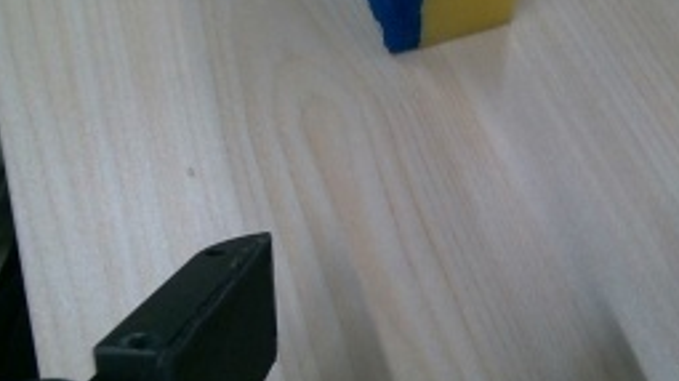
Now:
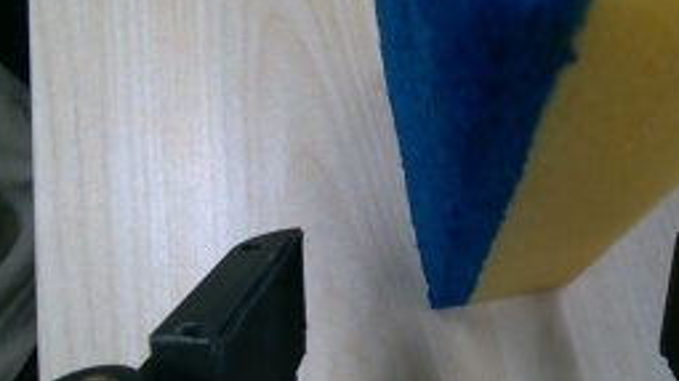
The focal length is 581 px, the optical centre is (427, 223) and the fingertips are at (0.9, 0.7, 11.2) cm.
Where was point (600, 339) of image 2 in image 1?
[560, 81]
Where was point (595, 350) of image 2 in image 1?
[559, 92]
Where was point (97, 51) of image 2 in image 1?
out of view
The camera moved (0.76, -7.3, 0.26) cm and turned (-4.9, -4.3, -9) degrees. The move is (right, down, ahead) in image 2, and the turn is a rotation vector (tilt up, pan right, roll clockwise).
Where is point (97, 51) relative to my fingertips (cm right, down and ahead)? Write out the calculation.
In image 1: out of view, so can't triangulate
Depth ≈ 15.8 cm
Right of the camera = (x - centre x) × depth / focal length = (97 - 427) × 15.8 / 581 = -9.0 cm
Down from the camera = (y - centre y) × depth / focal length = (51 - 223) × 15.8 / 581 = -4.7 cm
From the fingertips = (right, down, depth) - fingertips = (-9.0, -4.7, 15.8) - (0.9, 0.7, 11.2) = (-9.9, -5.4, 4.6) cm
Between the fingers? no
